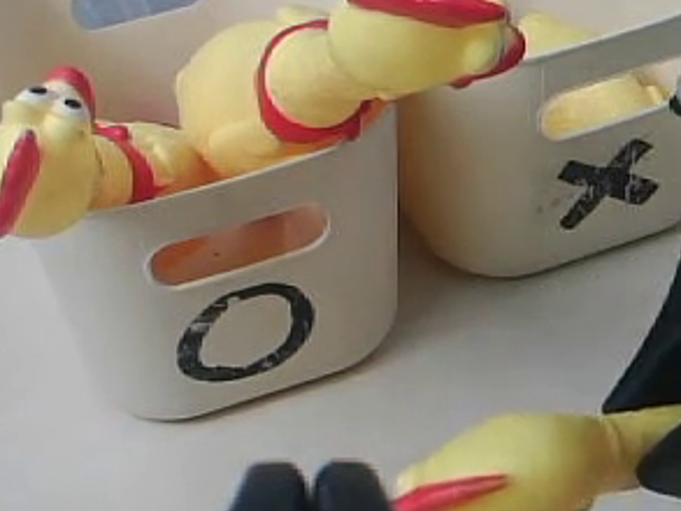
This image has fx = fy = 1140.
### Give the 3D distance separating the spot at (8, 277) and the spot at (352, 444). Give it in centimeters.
The actual distance between the spot at (8, 277) and the spot at (352, 444) is close to 23.6 centimeters.

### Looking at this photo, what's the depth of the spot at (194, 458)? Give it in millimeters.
Measured from the camera, the spot at (194, 458) is 532 millimeters away.

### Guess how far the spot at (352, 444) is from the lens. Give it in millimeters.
Looking through the camera, the spot at (352, 444) is about 529 millimeters away.

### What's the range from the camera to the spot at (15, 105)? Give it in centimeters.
The estimated depth of the spot at (15, 105) from the camera is 34.9 centimeters.

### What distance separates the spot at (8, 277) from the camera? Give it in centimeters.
Along the camera's viewing axis, the spot at (8, 277) is 64.2 centimeters out.

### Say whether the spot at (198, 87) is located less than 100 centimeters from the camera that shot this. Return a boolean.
True

